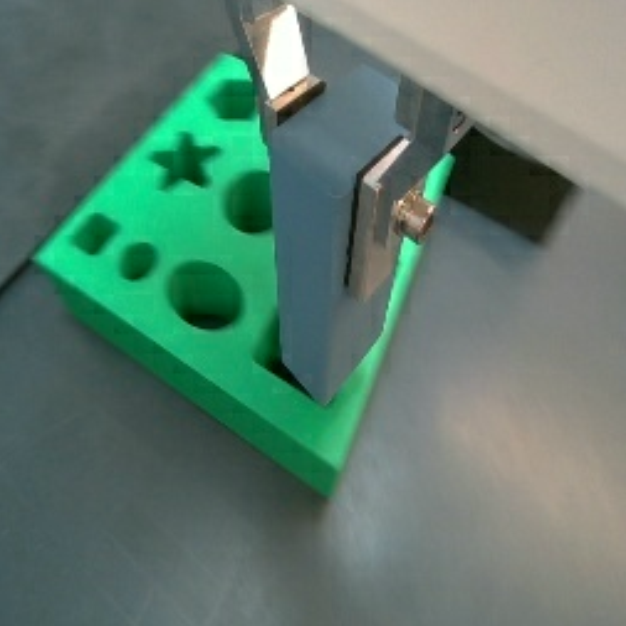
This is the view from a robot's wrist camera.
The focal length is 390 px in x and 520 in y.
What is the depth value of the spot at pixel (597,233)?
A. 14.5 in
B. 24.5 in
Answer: A
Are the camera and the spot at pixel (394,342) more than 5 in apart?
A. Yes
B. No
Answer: A
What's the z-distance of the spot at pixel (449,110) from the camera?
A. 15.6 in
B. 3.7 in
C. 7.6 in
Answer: B
